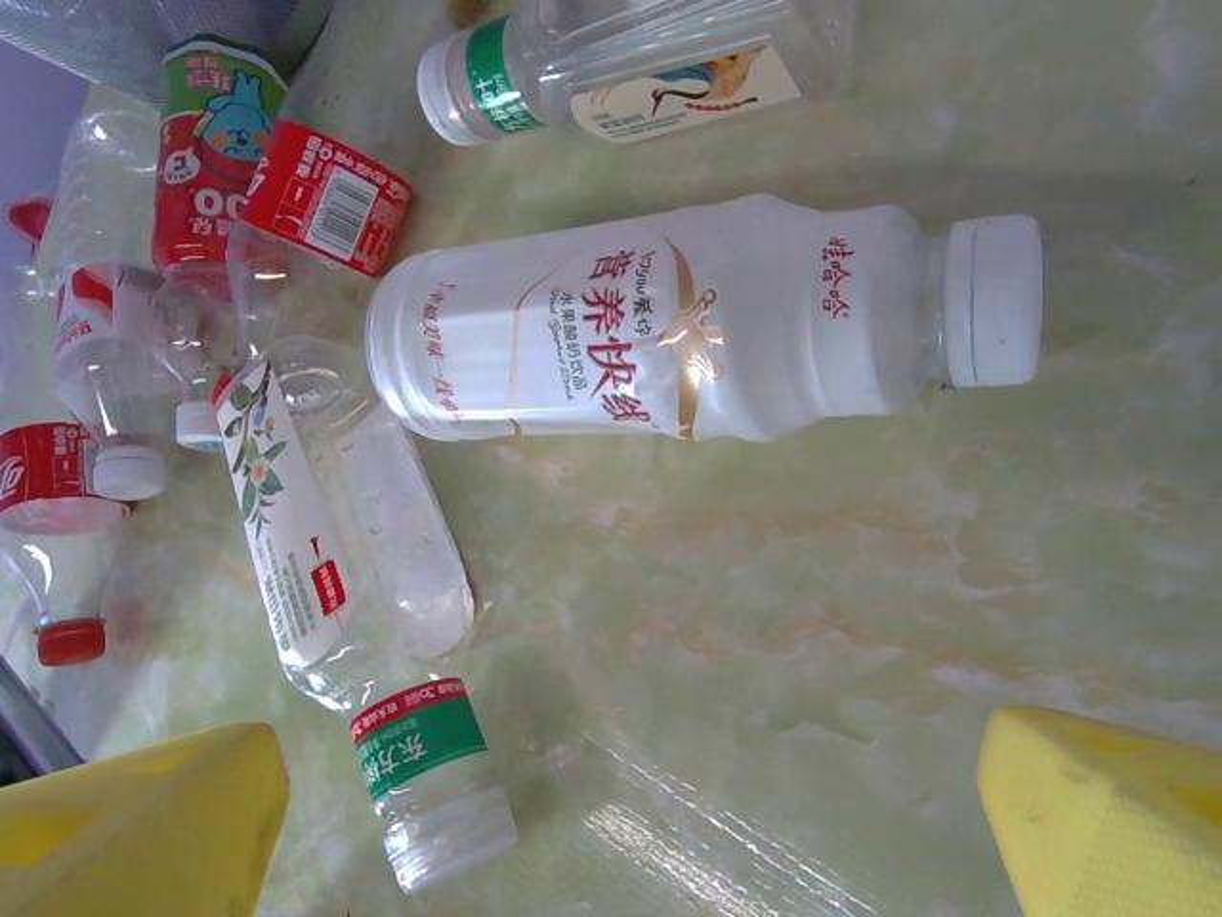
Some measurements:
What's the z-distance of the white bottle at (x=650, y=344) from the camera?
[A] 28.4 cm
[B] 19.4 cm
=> [B]
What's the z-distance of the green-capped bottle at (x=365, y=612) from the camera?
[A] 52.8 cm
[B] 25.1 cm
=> [B]
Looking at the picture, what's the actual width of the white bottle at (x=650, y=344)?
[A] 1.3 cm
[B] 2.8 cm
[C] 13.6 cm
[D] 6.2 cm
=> [D]
